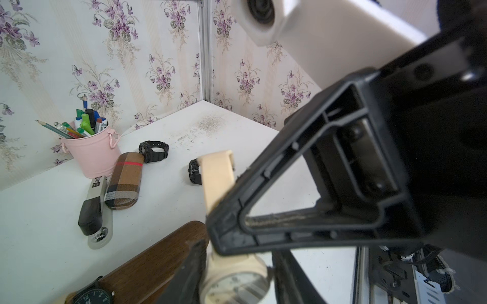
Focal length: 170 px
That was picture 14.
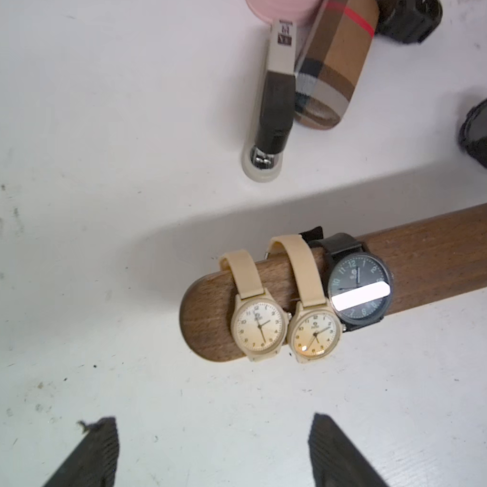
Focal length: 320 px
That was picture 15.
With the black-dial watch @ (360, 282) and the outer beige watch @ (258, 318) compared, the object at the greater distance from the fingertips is the black-dial watch.
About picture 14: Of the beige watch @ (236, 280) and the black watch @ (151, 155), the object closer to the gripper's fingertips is the beige watch.
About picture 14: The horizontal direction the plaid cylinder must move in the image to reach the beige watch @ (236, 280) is right.
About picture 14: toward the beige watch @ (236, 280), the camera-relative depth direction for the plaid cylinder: closer
